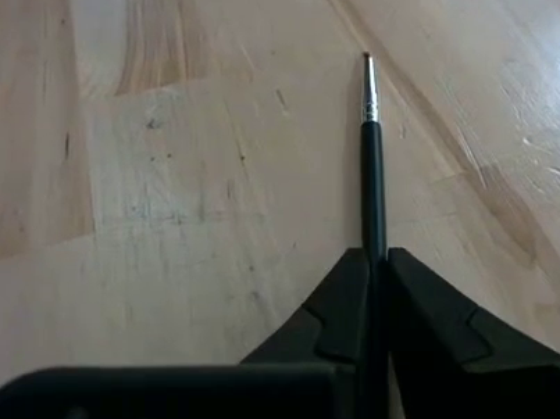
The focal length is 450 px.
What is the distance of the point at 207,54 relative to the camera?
137 mm

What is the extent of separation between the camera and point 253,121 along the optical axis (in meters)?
0.12

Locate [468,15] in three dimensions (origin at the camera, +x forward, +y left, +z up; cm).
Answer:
(14.0, -6.2, 6.4)

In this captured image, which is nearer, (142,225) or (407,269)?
(407,269)

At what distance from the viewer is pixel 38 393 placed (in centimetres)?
3.7

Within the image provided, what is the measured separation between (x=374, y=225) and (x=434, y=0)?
0.296 feet

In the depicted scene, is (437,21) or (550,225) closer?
(550,225)

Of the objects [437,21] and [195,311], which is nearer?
[195,311]

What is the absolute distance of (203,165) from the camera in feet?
0.38

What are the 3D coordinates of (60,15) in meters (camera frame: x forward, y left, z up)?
(0.149, 0.068, 0.060)

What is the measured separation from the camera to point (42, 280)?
10.5cm

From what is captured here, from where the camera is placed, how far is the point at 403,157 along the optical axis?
11.4cm

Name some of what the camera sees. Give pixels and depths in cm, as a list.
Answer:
- thin dark brush [371,147]: 11.4 cm

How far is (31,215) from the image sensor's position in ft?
0.37

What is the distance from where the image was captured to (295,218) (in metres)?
0.11

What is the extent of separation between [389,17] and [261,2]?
0.04 metres

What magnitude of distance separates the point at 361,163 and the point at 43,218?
7.6 cm

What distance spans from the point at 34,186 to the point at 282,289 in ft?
0.22
